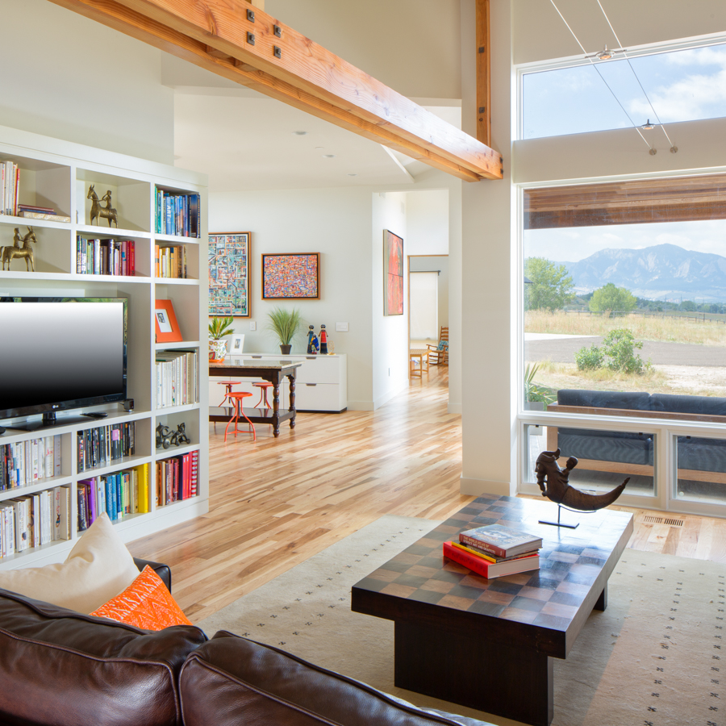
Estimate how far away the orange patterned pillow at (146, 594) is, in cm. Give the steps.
Edges: (92, 615), (149, 565)
Actual span ≈ 15.7 cm
Span in pixels = √((149 - 92)² + (615 - 565)²) = 76 px
Focal length ≈ 710 px
Depth = focal length · actual span / span in pixels = 710 · 15.7 / 76 = 146.7 cm
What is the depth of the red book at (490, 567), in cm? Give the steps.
Edges: (442, 554), (538, 568)
Actual span ≈ 35.0 cm
Span in pixels = √((538 - 442)² + (568 - 554)²) = 97 px
Depth = focal length · actual span / span in pixels = 710 · 35.0 / 97 = 256.2 cm
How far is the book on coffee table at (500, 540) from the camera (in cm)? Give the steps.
Edges: (458, 534), (542, 540)
Actual span ≈ 30.9 cm
Span in pixels = √((542 - 458)² + (540 - 534)²) = 84 px
Depth = focal length · actual span / span in pixels = 710 · 30.9 / 84 = 261.2 cm
